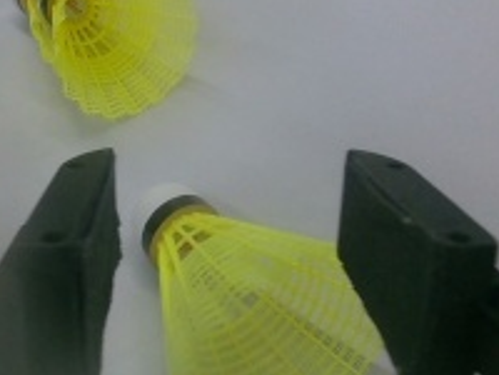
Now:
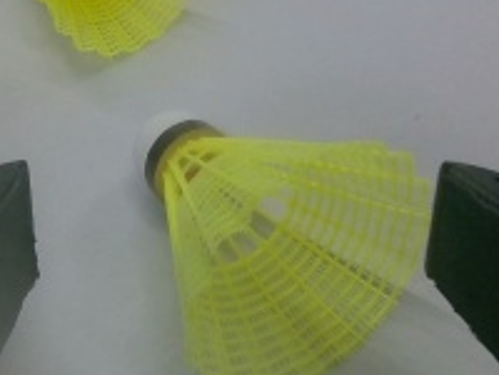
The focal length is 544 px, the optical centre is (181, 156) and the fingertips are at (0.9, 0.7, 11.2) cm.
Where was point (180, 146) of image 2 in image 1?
[175, 220]
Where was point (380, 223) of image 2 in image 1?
[353, 299]
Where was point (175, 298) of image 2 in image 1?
[163, 363]
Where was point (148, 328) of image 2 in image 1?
out of view
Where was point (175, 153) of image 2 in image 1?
[170, 227]
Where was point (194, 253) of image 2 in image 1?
[183, 321]
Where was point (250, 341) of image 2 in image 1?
out of view
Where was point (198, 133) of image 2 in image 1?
[192, 209]
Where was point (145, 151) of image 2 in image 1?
[143, 221]
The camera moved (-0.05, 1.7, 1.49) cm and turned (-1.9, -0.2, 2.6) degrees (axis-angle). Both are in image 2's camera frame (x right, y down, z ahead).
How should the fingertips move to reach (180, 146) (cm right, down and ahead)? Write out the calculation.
Same point in image 1: (175, 220)
Lens distortion: small
Corrected for the turn = (175, 220) rotated by (1.9, 0.2, -2.6) degrees = (179, 202)
Shift in y = 202 − 146 = 56 px
Pixels from centre = 202 − 156 = 46 px
Depth = (focal length × move down − pixels from centre × move ahead) / shift = (544 × 1.7 − 46 × 1.49) / 56 = (924.8 − 68.54) / 56 = 856.26 / 56 = 15.3 cm
Right of the camera = (x − centre x) × depth / focal length = (180 − 181) × 15.3 / 544 = 0.0 cm
Down from the camera = (y − centre y) × depth / focal length = (146 − 156) × 15.3 / 544 = -0.3 cm
Offset = (right, down, depth) − fingertips = (0.0, -0.3, 15.3) − (0.9, 0.7, 11.2) = (-0.9, -1.0, 4.1) cm
Between the fingers? no
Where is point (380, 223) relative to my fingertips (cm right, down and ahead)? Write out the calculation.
Same point in image 1: (353, 299)
Lens distortion: small
Corrected for the turn = (353, 299) rotated by (1.9, 0.2, -2.6) degrees = (360, 272)
Shift in y = 272 − 223 = 49 px
Pixels from centre = 272 − 156 = 116 px
Depth = (focal length × move down − pixels from centre × move ahead) / shift = (544 × 1.7 − 116 × 1.49) / 49 = (924.8 − 172.84) / 49 = 751.96 / 49 = 15.3 cm
Right of the camera = (x − centre x) × depth / focal length = (380 − 181) × 15.3 / 544 = 5.6 cm
Down from the camera = (y − centre y) × depth / focal length = (223 − 156) × 15.3 / 544 = 1.9 cm
Offset = (right, down, depth) − fingertips = (5.6, 1.9, 15.3) − (0.9, 0.7, 11.2) = (4.7, 1.2, 4.1) cm
Between the fingers? no
